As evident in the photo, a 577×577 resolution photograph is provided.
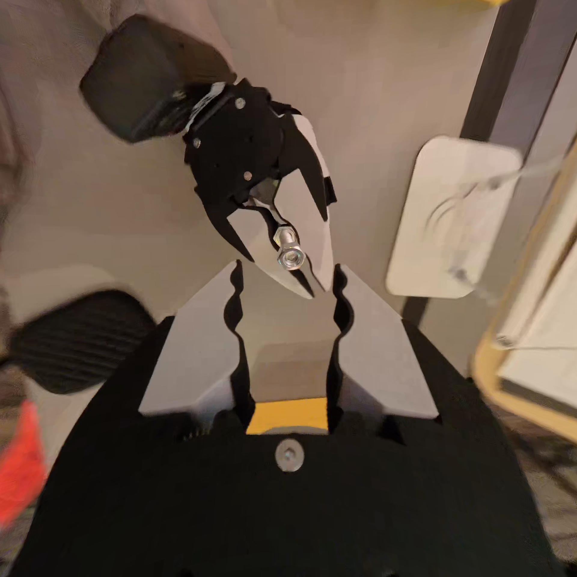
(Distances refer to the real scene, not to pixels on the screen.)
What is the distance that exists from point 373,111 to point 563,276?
27.0 cm

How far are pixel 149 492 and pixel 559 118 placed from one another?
0.58 m

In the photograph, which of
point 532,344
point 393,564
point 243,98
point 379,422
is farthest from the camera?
point 532,344

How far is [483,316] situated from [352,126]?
405 mm

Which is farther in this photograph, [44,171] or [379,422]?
[44,171]

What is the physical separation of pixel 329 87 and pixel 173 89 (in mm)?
277

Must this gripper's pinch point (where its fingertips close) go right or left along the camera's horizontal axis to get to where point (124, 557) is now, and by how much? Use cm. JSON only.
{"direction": "left", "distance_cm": 2.6}

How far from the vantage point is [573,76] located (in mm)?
327

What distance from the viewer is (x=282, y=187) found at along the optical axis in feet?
0.56

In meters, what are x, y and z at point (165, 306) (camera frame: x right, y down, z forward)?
(-0.179, 0.027, 0.354)

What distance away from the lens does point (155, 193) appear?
30.4 centimetres

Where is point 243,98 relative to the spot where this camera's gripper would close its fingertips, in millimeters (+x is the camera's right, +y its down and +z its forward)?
(-29, -106, 1)

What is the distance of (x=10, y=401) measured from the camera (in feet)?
3.81

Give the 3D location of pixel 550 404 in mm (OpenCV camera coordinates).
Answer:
(257, 114, 237)

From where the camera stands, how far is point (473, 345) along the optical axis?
0.47 m

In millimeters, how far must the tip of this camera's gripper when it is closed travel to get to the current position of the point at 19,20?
371

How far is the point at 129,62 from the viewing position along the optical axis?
0.284ft

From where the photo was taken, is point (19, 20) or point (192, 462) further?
point (19, 20)

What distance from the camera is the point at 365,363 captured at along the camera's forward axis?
74 mm

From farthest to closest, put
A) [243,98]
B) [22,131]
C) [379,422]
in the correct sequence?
1. [22,131]
2. [243,98]
3. [379,422]

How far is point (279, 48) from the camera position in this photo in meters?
0.27

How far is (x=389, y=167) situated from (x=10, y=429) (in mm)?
1964

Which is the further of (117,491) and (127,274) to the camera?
(127,274)

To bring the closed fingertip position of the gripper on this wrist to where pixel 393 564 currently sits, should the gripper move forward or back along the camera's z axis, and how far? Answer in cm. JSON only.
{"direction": "back", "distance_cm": 11.5}

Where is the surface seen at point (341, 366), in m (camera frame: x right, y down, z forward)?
(0.016, 0.024, 0.073)

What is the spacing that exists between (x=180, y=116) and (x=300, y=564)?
0.533ft

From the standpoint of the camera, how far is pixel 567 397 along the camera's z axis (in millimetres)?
229
